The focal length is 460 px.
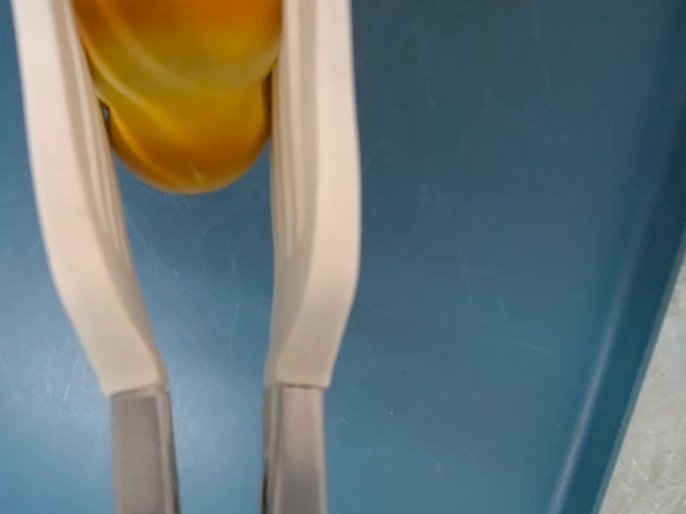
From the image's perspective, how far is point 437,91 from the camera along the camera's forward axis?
158 millimetres

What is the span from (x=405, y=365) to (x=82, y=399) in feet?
0.386

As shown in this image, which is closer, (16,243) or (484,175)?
(16,243)

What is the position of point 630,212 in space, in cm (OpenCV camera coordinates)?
(9.1, -1.2, 18.9)

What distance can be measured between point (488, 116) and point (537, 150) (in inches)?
0.78

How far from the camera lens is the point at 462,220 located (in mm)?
170

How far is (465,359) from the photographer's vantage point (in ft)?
0.598

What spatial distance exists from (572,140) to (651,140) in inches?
1.04

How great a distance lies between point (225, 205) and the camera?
144 millimetres

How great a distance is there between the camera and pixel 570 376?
0.649 ft

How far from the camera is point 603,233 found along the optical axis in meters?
0.187

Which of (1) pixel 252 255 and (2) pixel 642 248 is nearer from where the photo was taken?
(1) pixel 252 255

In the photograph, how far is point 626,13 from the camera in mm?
172

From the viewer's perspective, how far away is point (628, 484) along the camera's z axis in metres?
0.225

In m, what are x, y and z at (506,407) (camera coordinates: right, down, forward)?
(0.058, 0.055, 0.193)

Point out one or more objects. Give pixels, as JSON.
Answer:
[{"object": "striped roll", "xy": [182, 45]}]

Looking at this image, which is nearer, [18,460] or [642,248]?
[18,460]

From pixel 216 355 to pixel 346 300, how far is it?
9.4 cm
